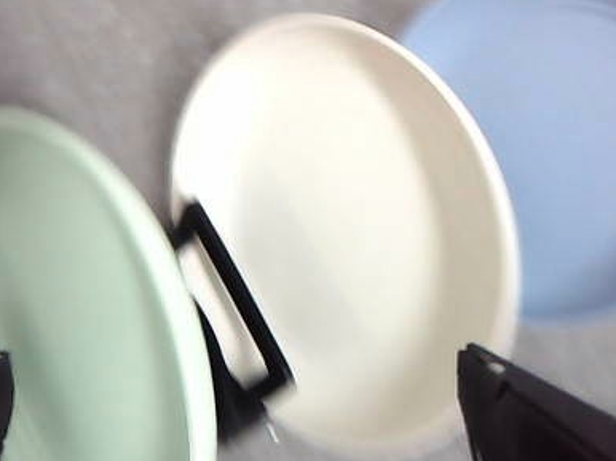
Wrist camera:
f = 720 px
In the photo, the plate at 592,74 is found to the right of the gripper.
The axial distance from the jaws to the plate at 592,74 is 286 millimeters.
